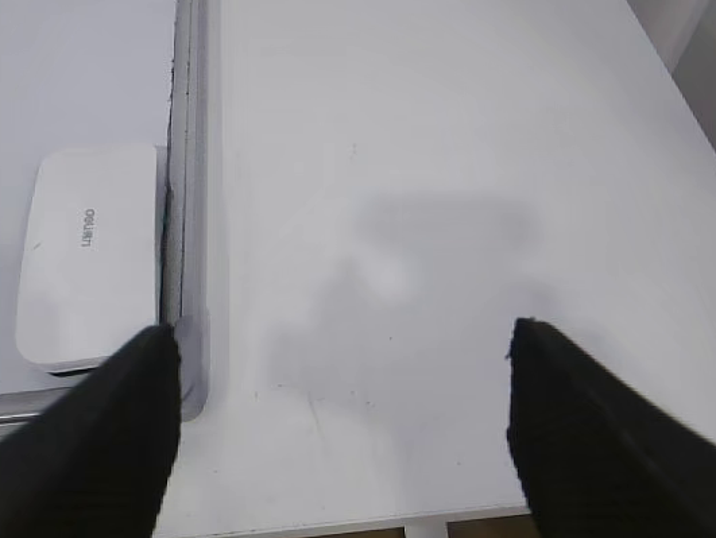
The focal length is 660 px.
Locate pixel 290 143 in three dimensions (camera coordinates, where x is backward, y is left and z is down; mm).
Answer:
(-404, 42, -78)

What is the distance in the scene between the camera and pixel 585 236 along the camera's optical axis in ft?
1.225

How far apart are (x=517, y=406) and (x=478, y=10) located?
1.400 ft

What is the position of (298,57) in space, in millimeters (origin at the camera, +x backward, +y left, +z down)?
(-448, 41, -146)

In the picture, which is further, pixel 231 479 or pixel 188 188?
pixel 188 188

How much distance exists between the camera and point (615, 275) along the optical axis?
14.17 inches

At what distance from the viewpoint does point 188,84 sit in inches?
16.53

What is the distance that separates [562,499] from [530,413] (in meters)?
0.015

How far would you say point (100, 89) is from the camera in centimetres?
41.5

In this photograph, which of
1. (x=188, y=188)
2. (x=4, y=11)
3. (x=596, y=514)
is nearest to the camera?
(x=596, y=514)

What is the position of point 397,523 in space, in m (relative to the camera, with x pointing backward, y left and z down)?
(-0.292, -0.017, 0.108)

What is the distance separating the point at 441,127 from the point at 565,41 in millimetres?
128

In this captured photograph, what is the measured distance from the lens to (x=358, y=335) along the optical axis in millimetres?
336

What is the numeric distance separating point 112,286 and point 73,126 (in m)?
0.142

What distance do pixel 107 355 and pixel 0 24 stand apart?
0.296m

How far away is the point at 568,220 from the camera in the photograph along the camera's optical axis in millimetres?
379

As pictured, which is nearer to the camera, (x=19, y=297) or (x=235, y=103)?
(x=19, y=297)

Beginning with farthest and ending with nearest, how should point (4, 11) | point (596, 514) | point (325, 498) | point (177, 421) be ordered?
point (4, 11) > point (325, 498) > point (177, 421) > point (596, 514)

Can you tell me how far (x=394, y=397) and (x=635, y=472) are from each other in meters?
0.246

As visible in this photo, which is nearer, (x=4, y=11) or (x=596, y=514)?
(x=596, y=514)

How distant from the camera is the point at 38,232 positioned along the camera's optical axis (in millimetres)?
326

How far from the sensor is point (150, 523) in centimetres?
10.8

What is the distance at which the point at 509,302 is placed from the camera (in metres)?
0.349
